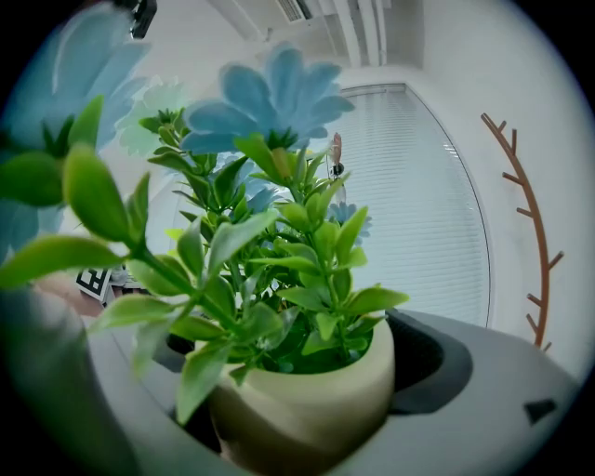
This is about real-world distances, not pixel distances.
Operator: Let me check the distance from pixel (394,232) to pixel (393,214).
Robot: Approx. 75 mm
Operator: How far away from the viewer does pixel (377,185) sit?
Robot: Approx. 526 mm
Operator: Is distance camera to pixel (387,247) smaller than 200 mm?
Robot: No
